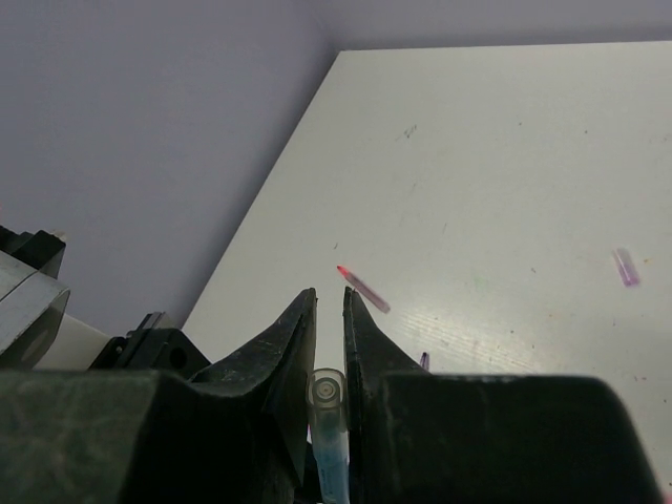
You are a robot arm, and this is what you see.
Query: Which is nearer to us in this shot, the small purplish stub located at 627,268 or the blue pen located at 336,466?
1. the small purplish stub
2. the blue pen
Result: 2
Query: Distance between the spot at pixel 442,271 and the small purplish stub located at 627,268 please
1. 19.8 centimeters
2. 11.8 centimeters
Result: 1
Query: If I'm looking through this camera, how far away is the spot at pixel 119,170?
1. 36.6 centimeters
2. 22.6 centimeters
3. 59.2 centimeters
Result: 3
